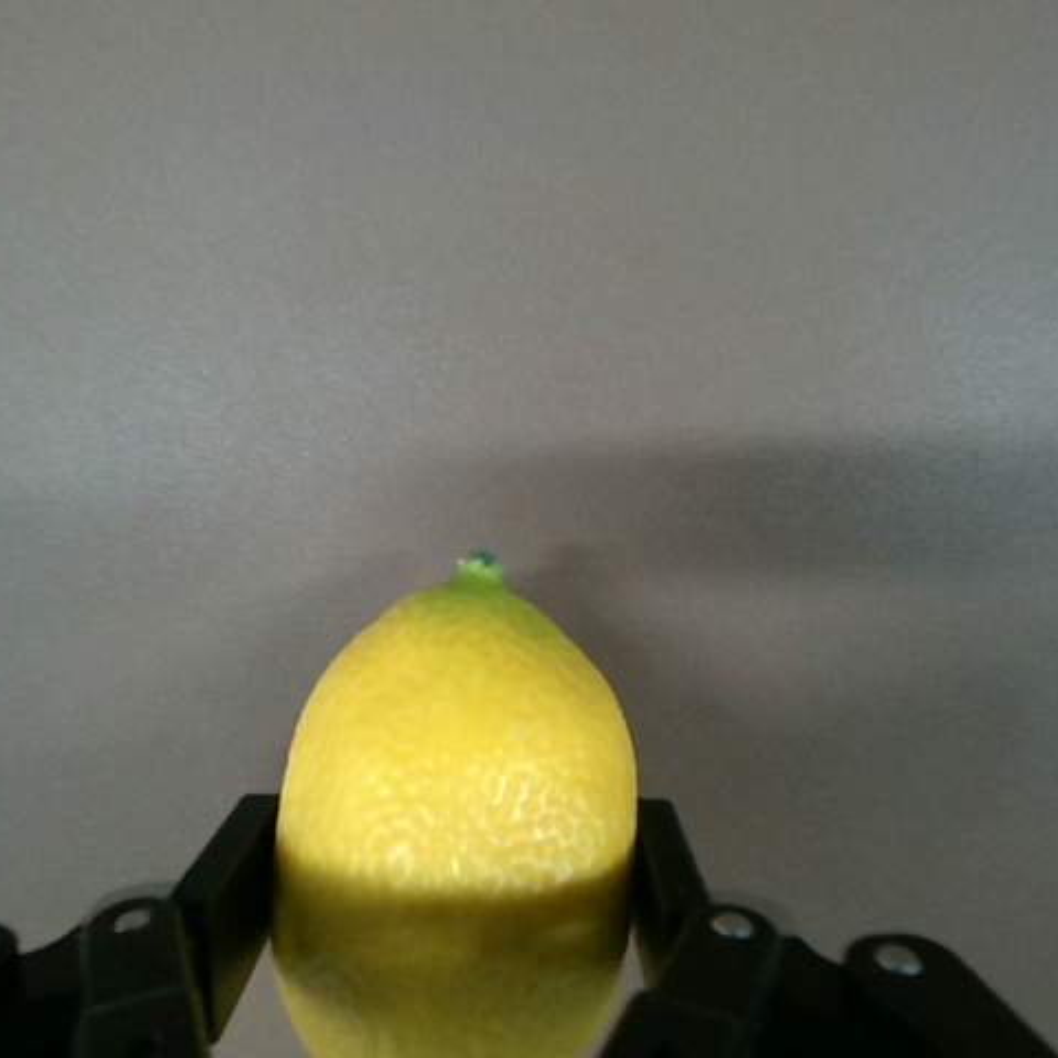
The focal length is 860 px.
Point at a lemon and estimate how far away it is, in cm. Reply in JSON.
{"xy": [450, 913], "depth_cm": 11.9}
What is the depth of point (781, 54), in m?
0.183
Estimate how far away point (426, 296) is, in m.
0.190
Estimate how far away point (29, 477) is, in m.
0.195
